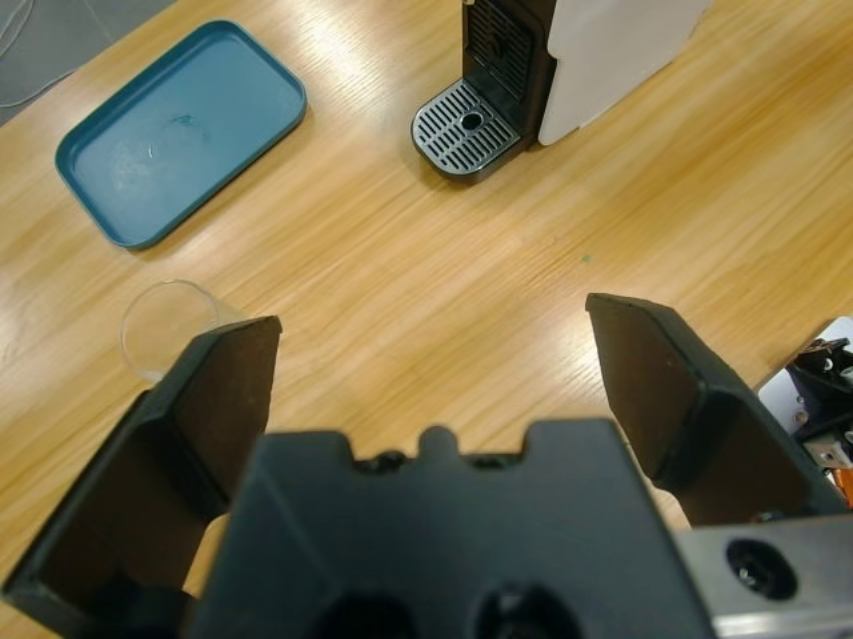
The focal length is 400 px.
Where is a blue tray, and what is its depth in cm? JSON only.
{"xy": [217, 100], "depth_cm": 40.3}
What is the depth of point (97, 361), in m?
0.359
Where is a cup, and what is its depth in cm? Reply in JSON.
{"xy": [173, 309], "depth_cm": 36.5}
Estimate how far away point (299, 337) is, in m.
0.353
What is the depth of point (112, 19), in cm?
138.2
